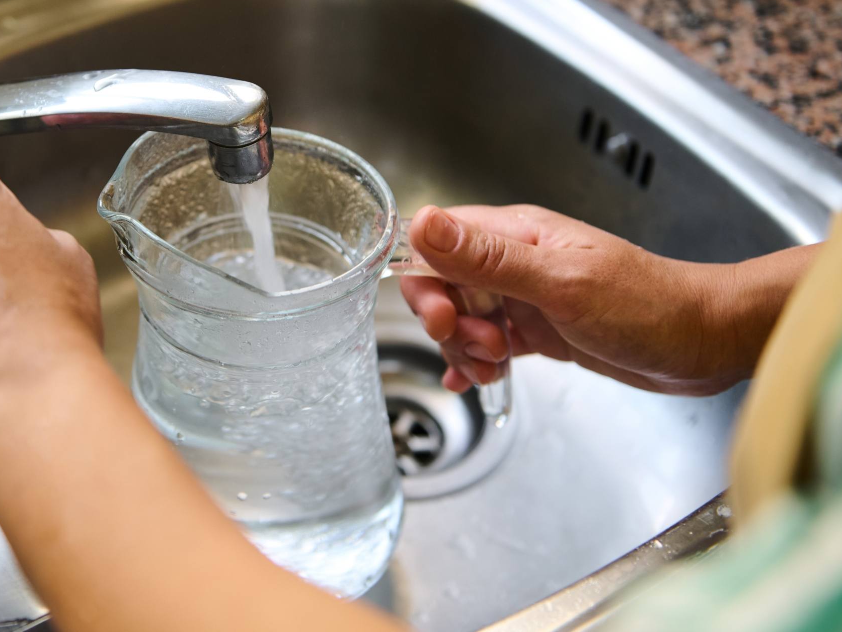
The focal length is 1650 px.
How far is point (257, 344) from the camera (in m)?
0.572
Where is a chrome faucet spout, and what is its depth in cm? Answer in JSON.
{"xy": [120, 109], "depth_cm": 55.7}
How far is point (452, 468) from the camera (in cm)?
74.9
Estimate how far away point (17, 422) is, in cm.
48.1
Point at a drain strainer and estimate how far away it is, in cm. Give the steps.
Position in the image: (436, 424)
Edge pixels: (390, 343), (470, 485)
Size in pixels = sqrt((470 - 390)^2 + (485 - 343)^2) = 163 px
True size ≈ 7.7 cm
Depth = focal length * true size / size in pixels = 1650 * 7.7 / 163 = 77.9 cm
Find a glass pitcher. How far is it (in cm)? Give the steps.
Position in the image: (268, 350)
Edge pixels: (199, 141), (341, 593)
Size in pixels = sqrt((341 - 199)^2 + (593 - 141)^2) = 474 px
True size ≈ 17.5 cm
Depth = focal length * true size / size in pixels = 1650 * 17.5 / 474 = 60.9 cm
